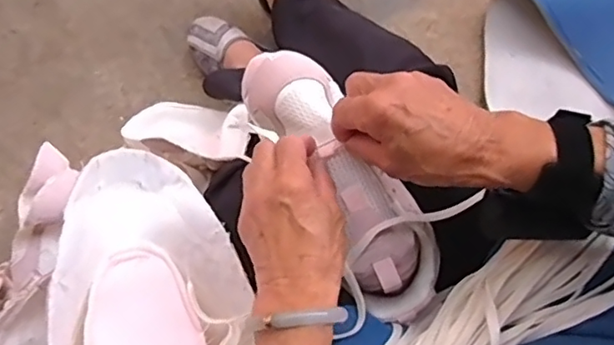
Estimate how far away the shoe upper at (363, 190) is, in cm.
46.5
